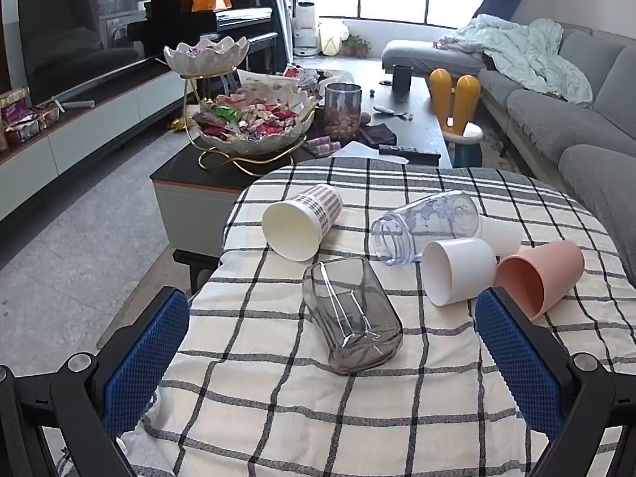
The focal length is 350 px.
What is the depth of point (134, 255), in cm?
109.3
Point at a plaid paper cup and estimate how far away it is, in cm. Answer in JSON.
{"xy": [303, 220], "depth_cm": 37.8}
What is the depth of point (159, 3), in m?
2.035
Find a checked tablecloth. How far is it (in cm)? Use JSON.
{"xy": [336, 441], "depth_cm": 22.1}
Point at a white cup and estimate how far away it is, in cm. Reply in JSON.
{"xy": [458, 271], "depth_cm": 31.6}
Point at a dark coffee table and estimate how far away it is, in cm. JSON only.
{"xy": [223, 169], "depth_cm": 77.5}
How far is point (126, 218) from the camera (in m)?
1.271
